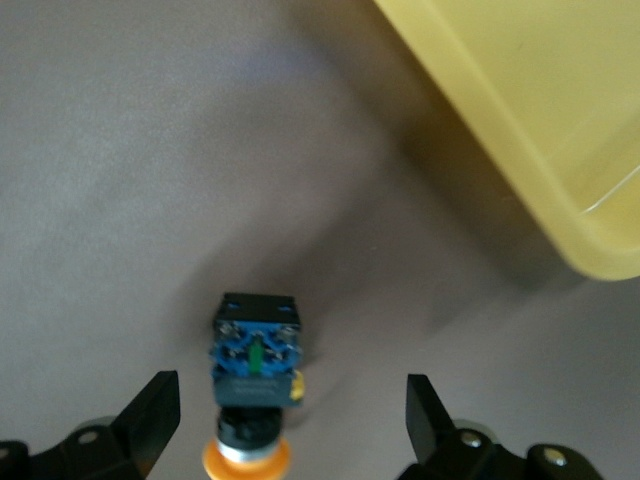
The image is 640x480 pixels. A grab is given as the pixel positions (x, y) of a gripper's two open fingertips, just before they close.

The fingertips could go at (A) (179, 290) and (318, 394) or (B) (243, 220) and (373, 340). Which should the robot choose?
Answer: A

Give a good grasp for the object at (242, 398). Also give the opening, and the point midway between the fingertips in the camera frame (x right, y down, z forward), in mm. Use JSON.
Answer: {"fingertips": [[192, 337], [320, 336]], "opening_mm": 55, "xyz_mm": [-28, 42, 170]}

